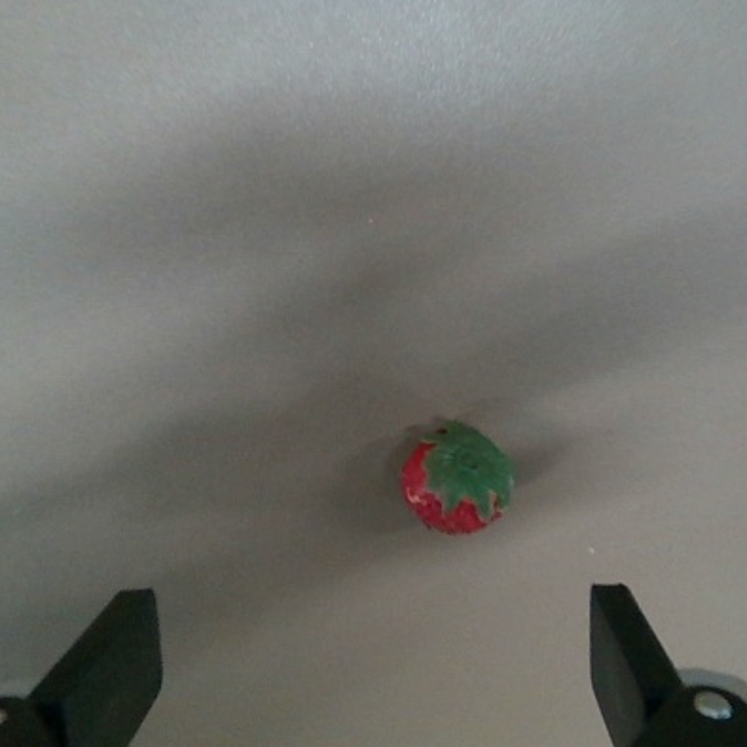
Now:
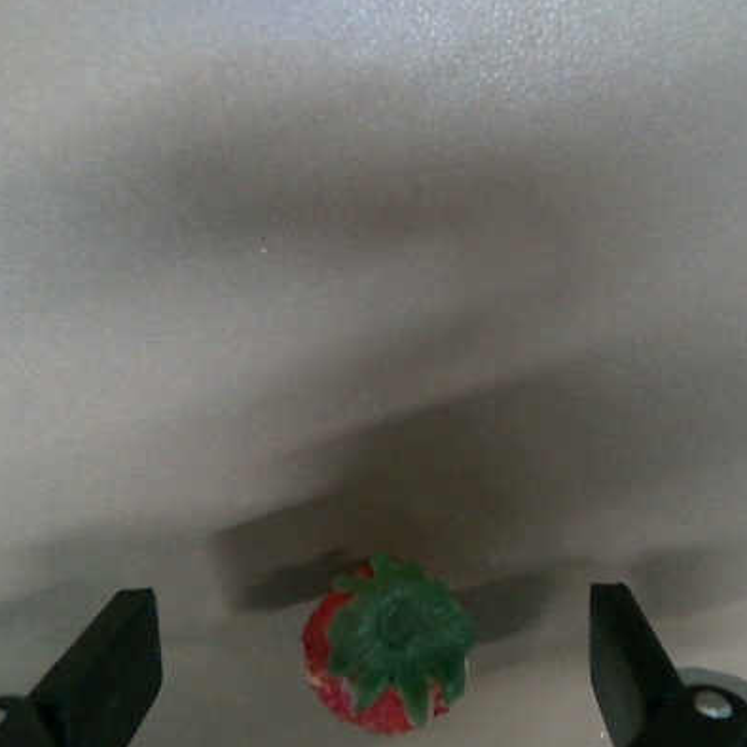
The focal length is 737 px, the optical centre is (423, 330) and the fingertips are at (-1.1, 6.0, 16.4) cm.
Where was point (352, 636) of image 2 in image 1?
[439, 468]
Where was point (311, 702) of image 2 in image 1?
[403, 515]
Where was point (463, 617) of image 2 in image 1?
[505, 455]
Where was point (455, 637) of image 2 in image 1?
[503, 467]
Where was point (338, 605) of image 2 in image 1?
[427, 450]
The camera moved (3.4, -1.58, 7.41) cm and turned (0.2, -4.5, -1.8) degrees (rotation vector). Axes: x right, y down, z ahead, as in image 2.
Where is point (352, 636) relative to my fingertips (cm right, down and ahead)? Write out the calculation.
In image 1: (439, 468)
Lens distortion: small
With the camera's turn undone = (439, 468) rotated by (-0.2, 4.5, 1.8) degrees = (493, 473)
Parallax in y = 473 − 636 = -163 px
Pixels from centre = 473 − 330 = 143 px
Depth = (focal length × move down − pixels from centre × move ahead) ÷ parallax = (737 × (-1.58) − 143 × 7.41) ÷ (-163) = (-1164.46 − 1059.63) ÷ (-163) = -2224.09 ÷ (-163) = 13.6 cm
Right of the camera = (x − centre x) × depth ÷ focal length = (352 − 423) × 13.6 ÷ 737 = -1.3 cm
Down from the camera = (y − centre y) × depth ÷ focal length = (636 − 330) × 13.6 ÷ 737 = 5.6 cm
From the fingertips = (right, down, depth) − fingertips = (-1.3, 5.6, 13.6) − (-1.1, 6.0, 16.4) = (-0.2, -0.4, -2.8) cm
Between the fingers? maybe
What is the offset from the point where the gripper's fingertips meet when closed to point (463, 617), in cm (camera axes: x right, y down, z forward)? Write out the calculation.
In image 1: (505, 455)
Lens distortion: small
With the camera's turn undone = (505, 455) rotated by (-0.2, 4.5, 1.8) degrees = (560, 463)
Parallax in y = 463 − 617 = -154 px
Pixels from centre = 463 − 330 = 133 px
Depth = (focal length × move down − pixels from centre × move ahead) ÷ parallax = (737 × (-1.58) − 133 × 7.41) ÷ (-154) = (-1164.46 − 985.53) ÷ (-154) = -2149.99 ÷ (-154) = 14.0 cm
Right of the camera = (x − centre x) × depth ÷ focal length = (463 − 423) × 14.0 ÷ 737 = 0.8 cm
Down from the camera = (y − centre y) × depth ÷ focal length = (617 − 330) × 14.0 ÷ 737 = 5.5 cm
From the fingertips = (right, down, depth) − fingertips = (0.8, 5.5, 14.0) − (-1.1, 6.0, 16.4) = (1.9, -0.5, -2.4) cm
Between the fingers? yes
